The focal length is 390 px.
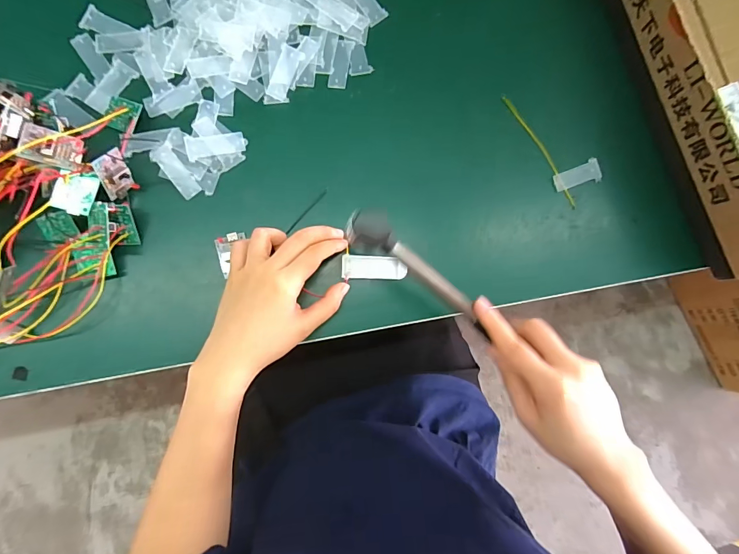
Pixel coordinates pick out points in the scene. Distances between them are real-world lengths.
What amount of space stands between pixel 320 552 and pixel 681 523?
274mm

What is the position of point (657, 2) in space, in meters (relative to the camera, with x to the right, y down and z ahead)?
(0.257, -0.245, 0.340)

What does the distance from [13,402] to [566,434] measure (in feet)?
3.987

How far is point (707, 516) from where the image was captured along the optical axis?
1.108 m

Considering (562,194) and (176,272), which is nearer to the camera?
(176,272)

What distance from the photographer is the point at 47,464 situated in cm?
98.4

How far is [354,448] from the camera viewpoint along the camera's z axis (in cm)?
38.3

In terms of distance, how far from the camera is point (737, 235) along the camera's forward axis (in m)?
0.337

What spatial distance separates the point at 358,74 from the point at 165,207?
0.213 metres

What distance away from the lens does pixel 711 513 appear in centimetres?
111.2

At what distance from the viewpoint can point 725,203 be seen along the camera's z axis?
13.32 inches

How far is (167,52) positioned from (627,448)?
19.10 inches

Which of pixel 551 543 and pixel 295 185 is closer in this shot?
pixel 295 185

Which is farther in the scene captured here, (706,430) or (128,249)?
(706,430)

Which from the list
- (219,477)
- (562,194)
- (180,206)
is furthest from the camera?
(562,194)

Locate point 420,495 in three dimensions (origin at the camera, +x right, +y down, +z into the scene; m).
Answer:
(0.040, 0.171, 0.311)

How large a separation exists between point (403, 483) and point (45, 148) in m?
0.373

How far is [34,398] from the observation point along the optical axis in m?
0.964

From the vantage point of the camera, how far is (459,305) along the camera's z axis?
0.974 feet

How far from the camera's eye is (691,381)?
3.848 feet

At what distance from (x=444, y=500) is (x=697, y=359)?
1287 mm

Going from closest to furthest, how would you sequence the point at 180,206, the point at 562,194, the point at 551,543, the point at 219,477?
1. the point at 219,477
2. the point at 180,206
3. the point at 562,194
4. the point at 551,543

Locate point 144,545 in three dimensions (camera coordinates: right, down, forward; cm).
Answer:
(-17.2, 20.4, 30.7)
